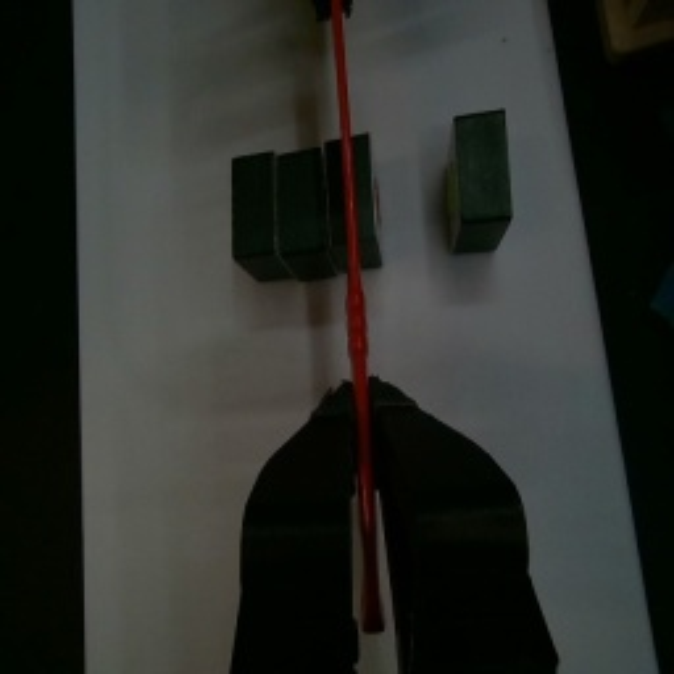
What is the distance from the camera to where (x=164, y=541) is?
220 millimetres

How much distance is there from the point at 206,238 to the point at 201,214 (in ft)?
0.038

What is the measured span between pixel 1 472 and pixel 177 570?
0.392 feet

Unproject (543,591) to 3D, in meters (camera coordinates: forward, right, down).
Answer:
(0.184, 0.092, 0.085)

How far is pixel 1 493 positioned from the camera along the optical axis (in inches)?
9.37

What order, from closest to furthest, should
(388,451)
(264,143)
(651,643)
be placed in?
(388,451)
(651,643)
(264,143)

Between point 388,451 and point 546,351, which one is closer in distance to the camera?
point 388,451

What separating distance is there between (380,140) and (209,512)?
175 millimetres

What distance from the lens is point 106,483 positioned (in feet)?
0.755

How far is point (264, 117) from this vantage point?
237mm

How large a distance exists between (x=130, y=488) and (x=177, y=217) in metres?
0.119

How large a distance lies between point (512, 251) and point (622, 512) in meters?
0.103

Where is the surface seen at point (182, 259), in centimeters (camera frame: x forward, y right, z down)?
(23.9, -9.1, -3.4)

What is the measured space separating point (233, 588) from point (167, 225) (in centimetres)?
15.8

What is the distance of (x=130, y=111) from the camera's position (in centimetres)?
25.7

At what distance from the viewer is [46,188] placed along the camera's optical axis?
0.855ft

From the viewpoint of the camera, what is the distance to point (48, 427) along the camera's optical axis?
0.240 metres

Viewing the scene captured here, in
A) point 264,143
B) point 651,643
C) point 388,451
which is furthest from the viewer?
point 264,143

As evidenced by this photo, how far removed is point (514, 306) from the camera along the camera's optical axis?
0.203 metres

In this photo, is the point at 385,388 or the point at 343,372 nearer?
the point at 385,388

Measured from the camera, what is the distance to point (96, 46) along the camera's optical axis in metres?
0.267

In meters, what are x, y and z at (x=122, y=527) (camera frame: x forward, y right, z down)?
(0.225, -0.120, 0.079)

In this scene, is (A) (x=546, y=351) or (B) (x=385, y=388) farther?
(A) (x=546, y=351)
